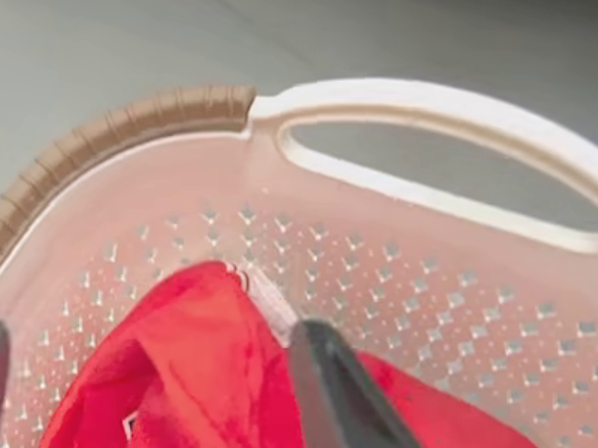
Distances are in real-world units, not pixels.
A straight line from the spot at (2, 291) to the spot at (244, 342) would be 8 centimeters long.
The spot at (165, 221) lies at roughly 25 centimeters from the camera.
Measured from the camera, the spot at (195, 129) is 22 centimeters away.
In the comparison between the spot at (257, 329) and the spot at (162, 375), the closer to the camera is the spot at (162, 375).
